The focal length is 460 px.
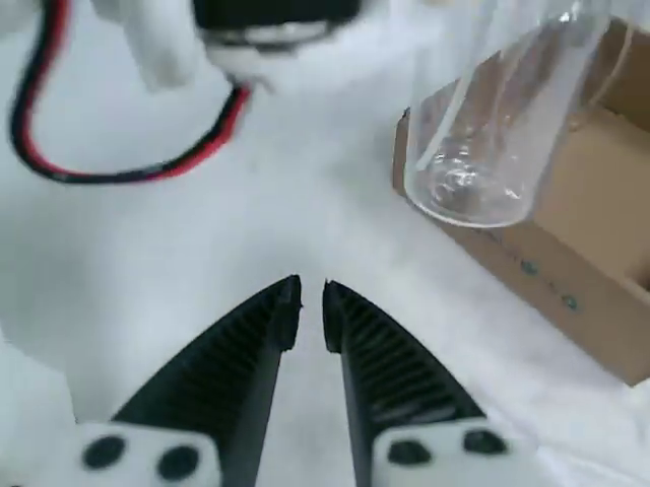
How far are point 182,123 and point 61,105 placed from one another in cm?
11.1

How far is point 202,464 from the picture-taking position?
7.4cm

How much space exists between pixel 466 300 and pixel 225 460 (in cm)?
22.1

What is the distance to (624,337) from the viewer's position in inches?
9.02

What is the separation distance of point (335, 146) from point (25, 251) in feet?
0.73

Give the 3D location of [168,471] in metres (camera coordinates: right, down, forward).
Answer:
(-0.026, 0.036, 0.073)

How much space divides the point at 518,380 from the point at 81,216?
0.29 metres

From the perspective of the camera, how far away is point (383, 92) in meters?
0.38

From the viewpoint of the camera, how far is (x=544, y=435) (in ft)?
0.77

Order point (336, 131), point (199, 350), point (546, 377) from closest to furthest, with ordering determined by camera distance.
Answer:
point (199, 350) → point (546, 377) → point (336, 131)

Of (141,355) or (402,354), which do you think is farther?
(141,355)

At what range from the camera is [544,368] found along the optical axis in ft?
0.83

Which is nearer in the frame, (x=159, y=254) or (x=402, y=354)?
(x=402, y=354)

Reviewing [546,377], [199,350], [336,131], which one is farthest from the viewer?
[336,131]

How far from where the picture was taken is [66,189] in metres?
0.33

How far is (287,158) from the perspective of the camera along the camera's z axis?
0.34m

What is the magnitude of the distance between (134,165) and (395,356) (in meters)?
0.29

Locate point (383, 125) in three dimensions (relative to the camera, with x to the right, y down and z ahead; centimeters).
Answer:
(3.8, -9.4, 36.1)

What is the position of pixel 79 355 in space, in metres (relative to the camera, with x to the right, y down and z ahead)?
(-0.145, 0.063, 0.260)

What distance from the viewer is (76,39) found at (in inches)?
17.07

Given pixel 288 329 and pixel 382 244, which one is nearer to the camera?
pixel 288 329

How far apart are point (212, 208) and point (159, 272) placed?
5.5 centimetres

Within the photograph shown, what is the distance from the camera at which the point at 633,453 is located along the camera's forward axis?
23.0 centimetres
